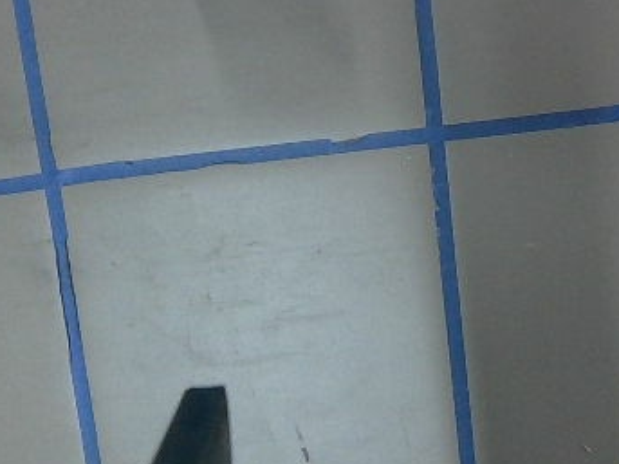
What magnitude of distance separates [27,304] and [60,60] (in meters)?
0.15

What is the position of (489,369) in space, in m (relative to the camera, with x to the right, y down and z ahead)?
(0.113, 0.086, 0.525)

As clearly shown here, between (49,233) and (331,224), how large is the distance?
0.582ft

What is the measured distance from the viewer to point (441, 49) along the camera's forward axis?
0.50m

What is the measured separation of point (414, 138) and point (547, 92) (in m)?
0.08

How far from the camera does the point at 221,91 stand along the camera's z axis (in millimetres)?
517

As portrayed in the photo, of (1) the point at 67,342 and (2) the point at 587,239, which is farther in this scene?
(1) the point at 67,342

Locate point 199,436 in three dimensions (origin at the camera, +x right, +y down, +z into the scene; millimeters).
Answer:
(-17, 32, 135)

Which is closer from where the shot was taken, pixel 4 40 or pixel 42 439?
pixel 4 40

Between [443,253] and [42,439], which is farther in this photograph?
[42,439]

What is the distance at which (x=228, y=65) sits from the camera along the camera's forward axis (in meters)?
0.51

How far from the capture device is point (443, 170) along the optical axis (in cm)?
50.9

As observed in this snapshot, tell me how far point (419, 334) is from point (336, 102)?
0.15 meters

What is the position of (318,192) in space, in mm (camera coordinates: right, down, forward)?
(6, -25, 520)

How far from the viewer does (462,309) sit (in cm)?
52.1

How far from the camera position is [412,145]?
50.9 centimetres

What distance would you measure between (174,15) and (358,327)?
22.2 cm

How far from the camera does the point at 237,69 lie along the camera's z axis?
514 millimetres

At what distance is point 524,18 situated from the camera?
490 mm

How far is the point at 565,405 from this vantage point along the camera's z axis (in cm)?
52.4

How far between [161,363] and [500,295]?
0.22 metres
